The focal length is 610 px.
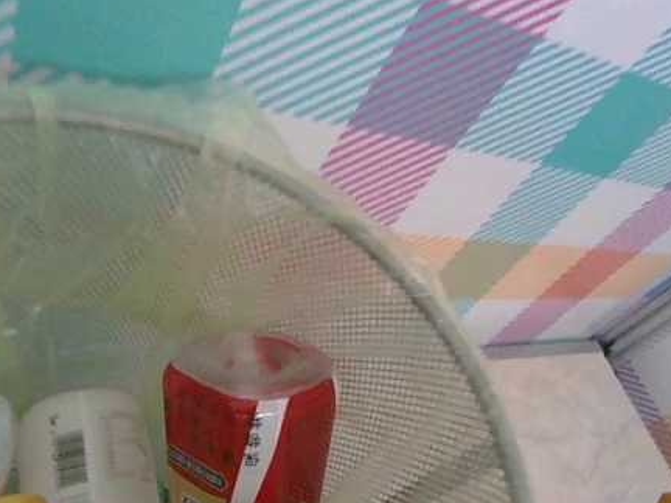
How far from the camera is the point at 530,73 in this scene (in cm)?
37.8

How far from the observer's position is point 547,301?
0.684 meters

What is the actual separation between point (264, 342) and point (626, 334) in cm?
70.6

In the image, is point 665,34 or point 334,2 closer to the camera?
point 334,2

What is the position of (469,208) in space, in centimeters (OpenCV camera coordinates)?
(10.5, -3.3, 47.9)

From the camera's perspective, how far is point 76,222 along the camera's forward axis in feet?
0.802

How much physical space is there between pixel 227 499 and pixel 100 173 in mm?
137

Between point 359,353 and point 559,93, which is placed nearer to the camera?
point 359,353

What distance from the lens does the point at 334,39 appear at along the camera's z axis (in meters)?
0.314

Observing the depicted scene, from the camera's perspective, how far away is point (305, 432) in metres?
0.249

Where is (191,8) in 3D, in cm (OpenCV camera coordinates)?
(-6.3, -10.6, 27.6)

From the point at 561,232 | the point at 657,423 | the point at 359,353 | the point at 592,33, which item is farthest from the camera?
the point at 657,423

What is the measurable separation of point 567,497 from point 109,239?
55.0 cm

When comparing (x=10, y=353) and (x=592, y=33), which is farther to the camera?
(x=592, y=33)

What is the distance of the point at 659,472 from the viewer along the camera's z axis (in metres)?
0.701

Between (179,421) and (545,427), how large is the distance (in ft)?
1.721

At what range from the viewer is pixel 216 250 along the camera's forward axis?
266 mm

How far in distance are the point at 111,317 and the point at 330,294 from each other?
0.353 ft

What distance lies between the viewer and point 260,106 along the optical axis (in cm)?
33.2

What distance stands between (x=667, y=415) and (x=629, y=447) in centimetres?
13.5

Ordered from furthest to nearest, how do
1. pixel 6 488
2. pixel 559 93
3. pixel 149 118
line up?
1. pixel 559 93
2. pixel 6 488
3. pixel 149 118

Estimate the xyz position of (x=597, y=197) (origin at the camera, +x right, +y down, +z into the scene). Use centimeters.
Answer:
(22.8, -4.6, 53.0)

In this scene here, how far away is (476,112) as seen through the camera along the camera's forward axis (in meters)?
0.391
